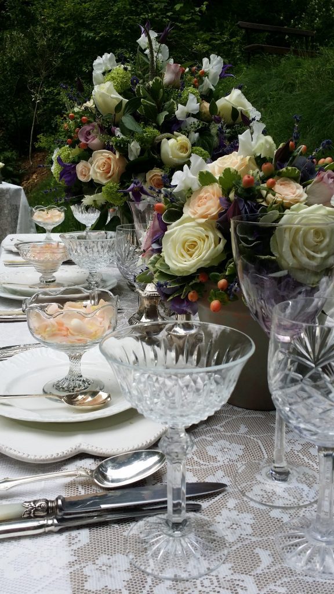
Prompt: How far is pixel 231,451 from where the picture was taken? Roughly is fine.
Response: It's about 71 cm away.

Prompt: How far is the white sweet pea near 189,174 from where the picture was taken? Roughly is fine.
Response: It's about 79 cm away.

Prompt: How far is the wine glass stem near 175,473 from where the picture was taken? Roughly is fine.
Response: It's about 59 cm away.

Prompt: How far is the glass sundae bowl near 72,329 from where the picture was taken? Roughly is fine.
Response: It's about 79 cm away.

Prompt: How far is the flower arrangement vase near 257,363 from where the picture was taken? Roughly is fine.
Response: It's about 77 cm away.

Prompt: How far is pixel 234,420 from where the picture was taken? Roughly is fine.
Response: It's about 76 cm away.

